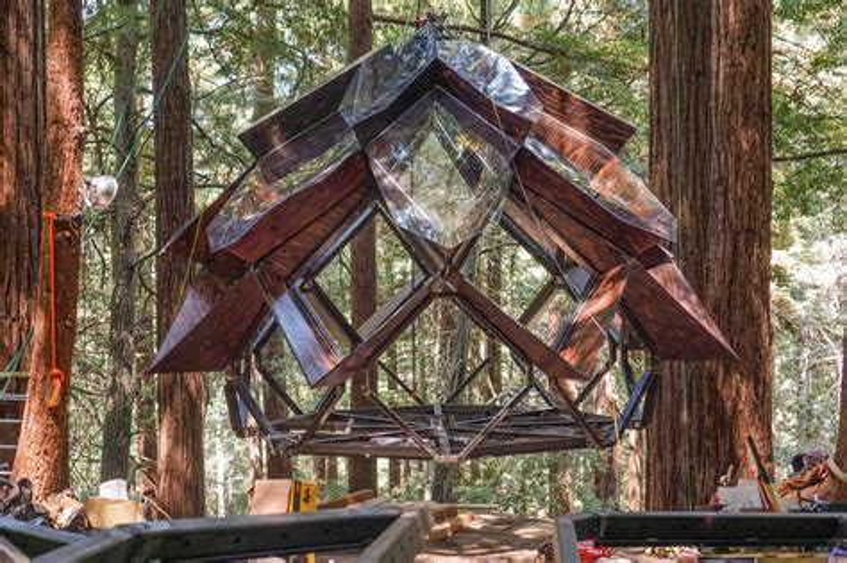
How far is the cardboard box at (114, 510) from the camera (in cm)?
450.0
